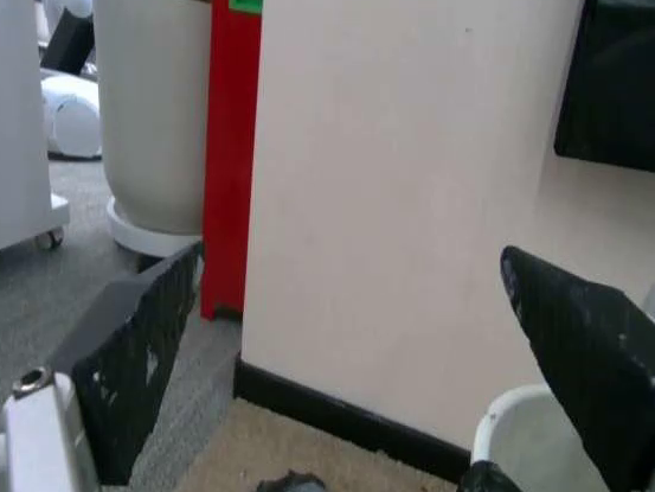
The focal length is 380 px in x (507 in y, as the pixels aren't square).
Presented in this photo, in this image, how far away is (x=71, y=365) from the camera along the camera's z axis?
2.84 inches

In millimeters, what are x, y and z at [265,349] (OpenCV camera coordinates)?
(-106, 134, 660)

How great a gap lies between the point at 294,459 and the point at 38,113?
82.3cm

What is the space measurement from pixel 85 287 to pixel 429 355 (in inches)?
31.01

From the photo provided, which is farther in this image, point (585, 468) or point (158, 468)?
point (158, 468)

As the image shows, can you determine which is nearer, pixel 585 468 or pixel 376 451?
pixel 585 468

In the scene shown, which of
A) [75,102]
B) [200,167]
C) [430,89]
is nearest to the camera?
[430,89]

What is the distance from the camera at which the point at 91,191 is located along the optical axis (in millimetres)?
1405

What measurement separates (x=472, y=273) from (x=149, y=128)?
70.6cm

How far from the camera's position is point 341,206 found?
569 millimetres

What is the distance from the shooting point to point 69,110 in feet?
5.217

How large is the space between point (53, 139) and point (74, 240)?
2.379 feet

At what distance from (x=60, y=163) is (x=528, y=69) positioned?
1768 mm

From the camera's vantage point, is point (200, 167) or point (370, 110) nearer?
point (370, 110)

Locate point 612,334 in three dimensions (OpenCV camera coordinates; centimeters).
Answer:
(6.1, 1.4, 8.3)

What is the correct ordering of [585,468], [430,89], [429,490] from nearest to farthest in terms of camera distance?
[585,468], [430,89], [429,490]

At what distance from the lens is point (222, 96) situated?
747mm

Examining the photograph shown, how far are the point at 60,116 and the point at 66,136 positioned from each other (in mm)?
63

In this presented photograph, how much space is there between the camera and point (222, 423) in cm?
63.7

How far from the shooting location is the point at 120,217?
95.9 cm

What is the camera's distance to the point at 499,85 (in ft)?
1.557

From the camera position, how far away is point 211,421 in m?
0.640

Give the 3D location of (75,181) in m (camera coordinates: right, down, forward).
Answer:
(-0.963, -0.183, 1.448)
